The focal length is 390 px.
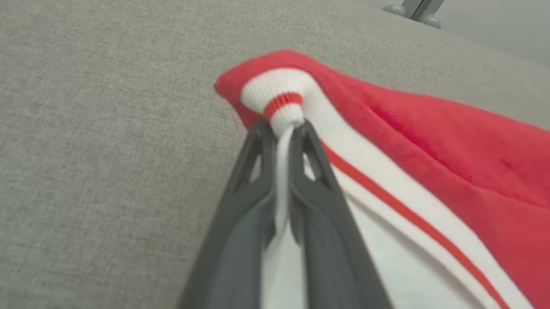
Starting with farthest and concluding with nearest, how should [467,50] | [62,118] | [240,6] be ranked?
[467,50]
[240,6]
[62,118]

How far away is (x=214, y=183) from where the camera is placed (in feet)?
0.616

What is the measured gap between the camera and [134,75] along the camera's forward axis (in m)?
0.214

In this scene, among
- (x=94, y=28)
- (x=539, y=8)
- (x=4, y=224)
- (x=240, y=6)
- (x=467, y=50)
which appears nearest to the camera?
(x=4, y=224)

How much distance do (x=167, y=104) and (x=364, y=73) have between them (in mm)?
138

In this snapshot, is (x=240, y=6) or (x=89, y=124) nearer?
(x=89, y=124)

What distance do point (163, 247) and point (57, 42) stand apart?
13.4 cm

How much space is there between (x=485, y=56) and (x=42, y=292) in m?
0.378

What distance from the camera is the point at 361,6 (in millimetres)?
356

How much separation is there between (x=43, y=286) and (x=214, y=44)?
160mm

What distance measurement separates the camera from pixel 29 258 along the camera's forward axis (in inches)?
5.95

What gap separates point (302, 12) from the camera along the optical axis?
0.308 metres

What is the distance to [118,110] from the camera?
198mm

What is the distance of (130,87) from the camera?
20.8cm

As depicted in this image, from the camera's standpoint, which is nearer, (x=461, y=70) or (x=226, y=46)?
(x=226, y=46)

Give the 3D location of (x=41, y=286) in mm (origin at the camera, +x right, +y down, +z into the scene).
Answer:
(-83, 47, 148)

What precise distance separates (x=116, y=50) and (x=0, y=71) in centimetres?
5.7

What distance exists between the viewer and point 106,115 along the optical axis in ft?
0.636

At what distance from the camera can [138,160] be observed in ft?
0.606

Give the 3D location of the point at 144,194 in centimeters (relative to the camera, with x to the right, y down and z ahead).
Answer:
(-5.7, 1.7, 17.6)

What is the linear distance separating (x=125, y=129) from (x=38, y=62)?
0.063m

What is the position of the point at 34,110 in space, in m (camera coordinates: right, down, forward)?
(-0.113, -0.020, 0.185)

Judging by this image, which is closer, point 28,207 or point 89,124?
point 28,207
